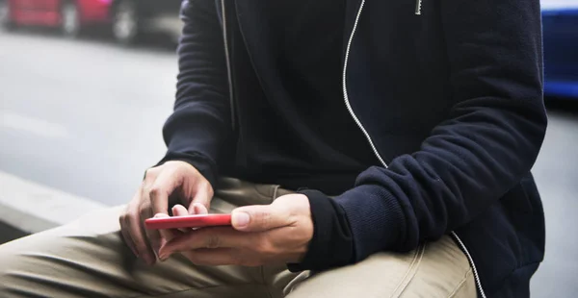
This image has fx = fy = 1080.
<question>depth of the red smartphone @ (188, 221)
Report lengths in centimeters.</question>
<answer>About 119.3 centimeters.</answer>
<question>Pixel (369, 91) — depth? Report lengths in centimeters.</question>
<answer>Looks like 139.2 centimeters.</answer>
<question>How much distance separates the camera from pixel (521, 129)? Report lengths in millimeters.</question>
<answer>Estimated at 1282 millimeters.</answer>
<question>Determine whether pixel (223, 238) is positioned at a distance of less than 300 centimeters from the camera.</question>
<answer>Yes.</answer>
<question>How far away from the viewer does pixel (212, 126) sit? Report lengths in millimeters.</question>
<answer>Close to 1602 millimeters.</answer>
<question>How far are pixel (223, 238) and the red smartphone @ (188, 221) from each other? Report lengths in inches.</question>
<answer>Looks like 2.0 inches.</answer>
